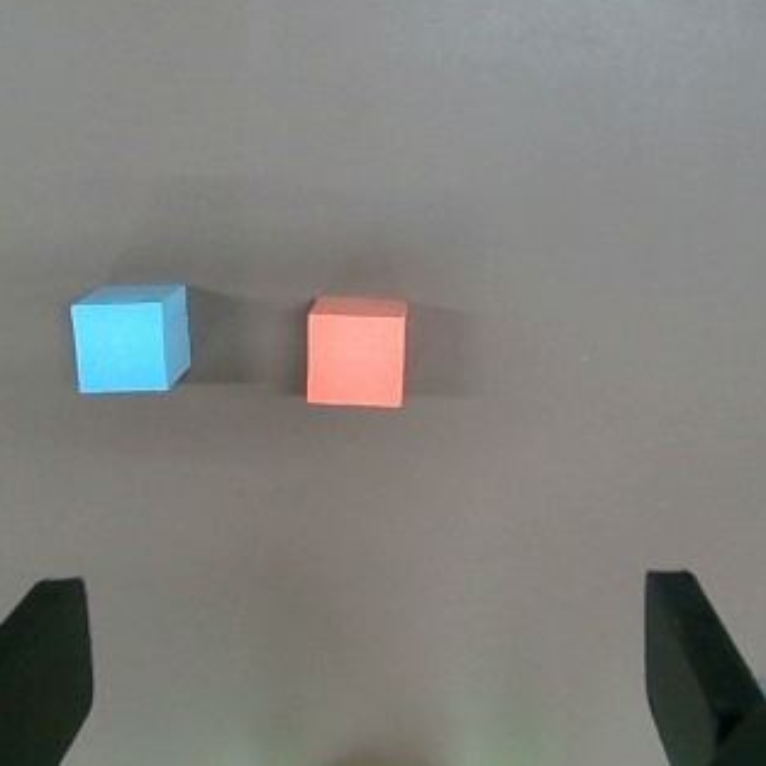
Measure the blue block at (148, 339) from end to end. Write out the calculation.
Actual size ≈ 7.4 cm
Opposite edges: (74, 339), (189, 339)
Apparent size = 189 - 74 = 115 px
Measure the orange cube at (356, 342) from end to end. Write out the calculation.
Actual size ≈ 6.9 cm
Opposite edges: (354, 403), (358, 298)
Apparent size = √((358 - 354)² + (403 - 298)²) = 105 px
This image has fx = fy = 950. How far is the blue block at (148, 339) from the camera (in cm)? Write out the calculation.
Depth = focal length · actual size / apparent size = 950 · 7.4 / 115 = 61.1 cm
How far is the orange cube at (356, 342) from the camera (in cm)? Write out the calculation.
Depth = focal length · actual size / apparent size = 950 · 6.9 / 105 = 62.4 cm
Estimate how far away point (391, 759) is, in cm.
71.9
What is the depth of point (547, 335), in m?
0.665
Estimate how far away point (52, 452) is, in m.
0.683
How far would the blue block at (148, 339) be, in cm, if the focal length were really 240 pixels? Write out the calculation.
Depth = focal length · actual size / apparent size = 240 · 7.4 / 115 = 15.4 cm
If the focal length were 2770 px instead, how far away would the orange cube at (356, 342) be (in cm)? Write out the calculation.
Depth = focal length · actual size / apparent size = 2770 · 6.9 / 105 = 182.0 cm
